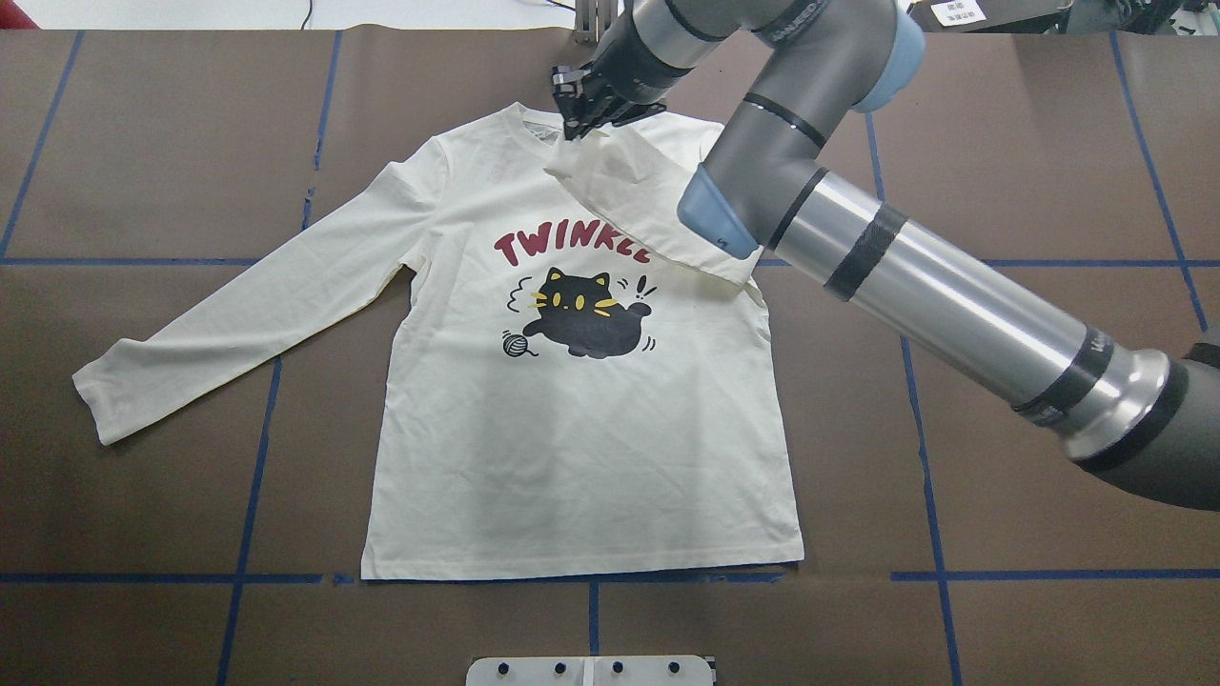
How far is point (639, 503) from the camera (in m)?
0.785
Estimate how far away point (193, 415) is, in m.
0.820
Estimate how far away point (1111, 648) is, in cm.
73.7
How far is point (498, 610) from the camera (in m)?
0.742
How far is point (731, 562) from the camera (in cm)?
76.2
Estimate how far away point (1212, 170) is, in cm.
96.4
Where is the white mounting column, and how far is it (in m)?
(646, 670), 0.709 m
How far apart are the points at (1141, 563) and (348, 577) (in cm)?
90.9
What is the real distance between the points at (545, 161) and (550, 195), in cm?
5.5
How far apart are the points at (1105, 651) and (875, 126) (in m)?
0.721
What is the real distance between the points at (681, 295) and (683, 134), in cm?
25.9
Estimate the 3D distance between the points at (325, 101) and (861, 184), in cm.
78.7
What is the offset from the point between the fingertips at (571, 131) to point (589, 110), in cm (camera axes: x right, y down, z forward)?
2.2, 0.1, -6.9
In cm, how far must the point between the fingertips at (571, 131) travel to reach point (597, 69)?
13.1
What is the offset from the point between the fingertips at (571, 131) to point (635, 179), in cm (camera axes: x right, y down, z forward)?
7.2, 2.2, 12.0
